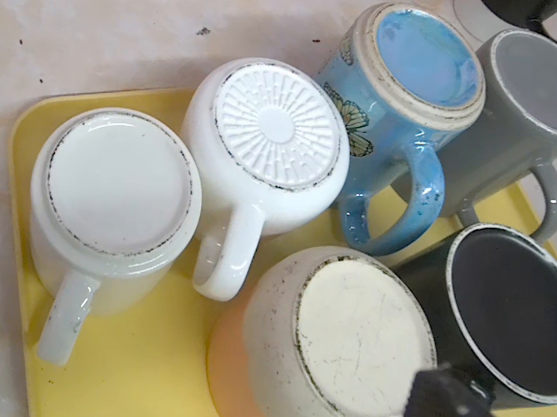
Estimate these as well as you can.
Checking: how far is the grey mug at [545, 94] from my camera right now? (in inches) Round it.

13 in

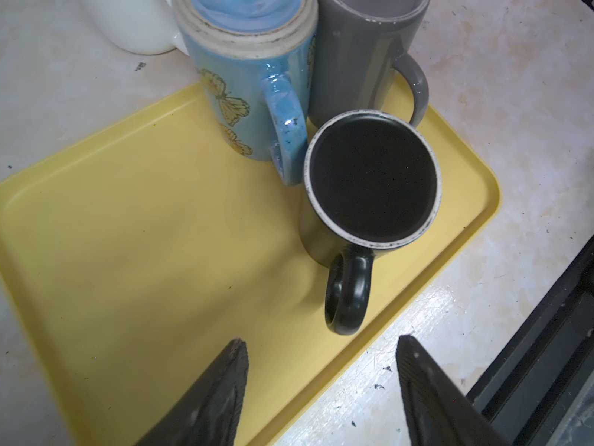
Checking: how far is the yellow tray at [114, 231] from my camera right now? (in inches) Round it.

9 in

